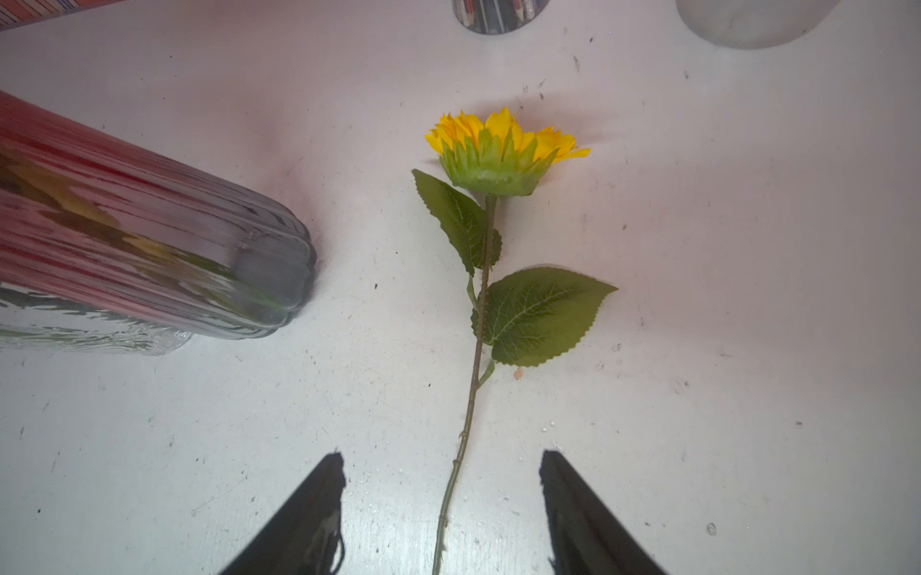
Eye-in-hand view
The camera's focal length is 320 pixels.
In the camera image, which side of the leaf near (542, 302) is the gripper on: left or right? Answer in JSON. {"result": "left"}
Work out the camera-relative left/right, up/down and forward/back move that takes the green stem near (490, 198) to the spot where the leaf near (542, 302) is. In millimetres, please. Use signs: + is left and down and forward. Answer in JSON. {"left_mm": -31, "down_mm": 66, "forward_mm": -13}
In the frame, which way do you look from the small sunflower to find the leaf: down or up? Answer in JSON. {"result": "down"}
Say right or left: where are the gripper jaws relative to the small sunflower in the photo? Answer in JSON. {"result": "left"}
